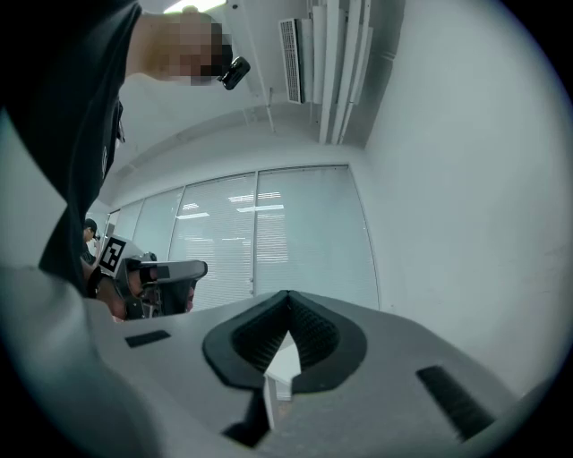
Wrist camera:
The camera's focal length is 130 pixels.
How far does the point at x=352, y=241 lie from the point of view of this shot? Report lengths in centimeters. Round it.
116 centimeters
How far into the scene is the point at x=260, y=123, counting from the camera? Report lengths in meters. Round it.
1.98 meters
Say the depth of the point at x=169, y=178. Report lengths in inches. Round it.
73 inches
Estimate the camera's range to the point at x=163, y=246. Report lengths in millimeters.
1403 millimeters
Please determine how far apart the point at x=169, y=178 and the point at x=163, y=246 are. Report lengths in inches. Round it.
50 inches
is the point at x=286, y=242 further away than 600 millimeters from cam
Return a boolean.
True
